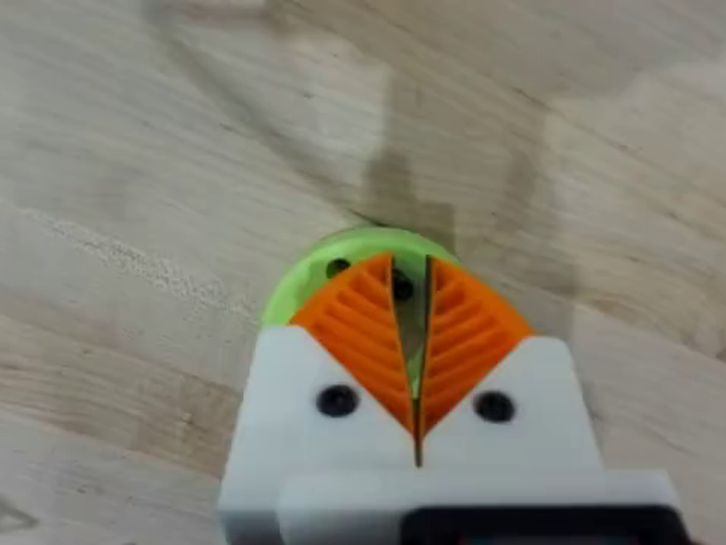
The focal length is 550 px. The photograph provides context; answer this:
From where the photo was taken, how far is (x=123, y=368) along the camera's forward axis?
24.1 cm

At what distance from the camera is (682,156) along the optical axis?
0.209 metres

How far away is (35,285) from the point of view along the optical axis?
9.09 inches

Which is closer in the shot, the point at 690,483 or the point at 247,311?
the point at 247,311

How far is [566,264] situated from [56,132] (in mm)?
203

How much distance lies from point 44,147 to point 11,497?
158mm

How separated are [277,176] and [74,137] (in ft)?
0.247

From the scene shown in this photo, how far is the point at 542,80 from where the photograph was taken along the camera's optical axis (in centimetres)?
20.3

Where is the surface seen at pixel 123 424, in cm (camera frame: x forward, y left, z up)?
(24.9, 10.3, -6.6)

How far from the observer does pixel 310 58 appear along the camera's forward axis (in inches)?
8.01

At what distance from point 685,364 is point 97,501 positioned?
0.887 feet

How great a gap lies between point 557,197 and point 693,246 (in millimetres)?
63

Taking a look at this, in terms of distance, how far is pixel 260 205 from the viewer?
0.720ft

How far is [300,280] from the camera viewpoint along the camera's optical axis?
8.27 inches

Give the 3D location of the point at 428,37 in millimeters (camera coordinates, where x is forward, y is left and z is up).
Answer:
(200, -24, 86)

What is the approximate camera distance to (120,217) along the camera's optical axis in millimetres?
222

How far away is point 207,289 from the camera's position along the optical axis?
230mm

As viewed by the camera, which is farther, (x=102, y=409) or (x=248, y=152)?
(x=102, y=409)

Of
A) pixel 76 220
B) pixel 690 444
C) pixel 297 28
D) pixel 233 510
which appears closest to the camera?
pixel 233 510

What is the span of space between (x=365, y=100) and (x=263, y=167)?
0.152 feet

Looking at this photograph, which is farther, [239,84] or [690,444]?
[690,444]

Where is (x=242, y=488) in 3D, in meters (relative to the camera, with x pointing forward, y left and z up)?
(0.122, 0.026, -0.047)

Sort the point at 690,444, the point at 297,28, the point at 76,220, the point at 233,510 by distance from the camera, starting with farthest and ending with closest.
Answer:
the point at 690,444 → the point at 76,220 → the point at 297,28 → the point at 233,510
